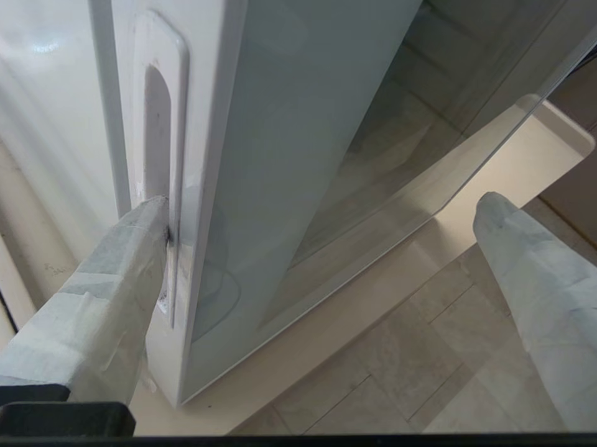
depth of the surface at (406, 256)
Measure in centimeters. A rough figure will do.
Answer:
47cm
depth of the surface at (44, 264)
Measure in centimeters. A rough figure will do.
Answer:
36cm
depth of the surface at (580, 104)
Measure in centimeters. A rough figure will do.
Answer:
176cm
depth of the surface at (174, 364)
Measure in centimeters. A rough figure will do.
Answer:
23cm
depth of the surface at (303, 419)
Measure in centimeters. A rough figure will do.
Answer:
119cm
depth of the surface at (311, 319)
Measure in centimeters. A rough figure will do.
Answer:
40cm
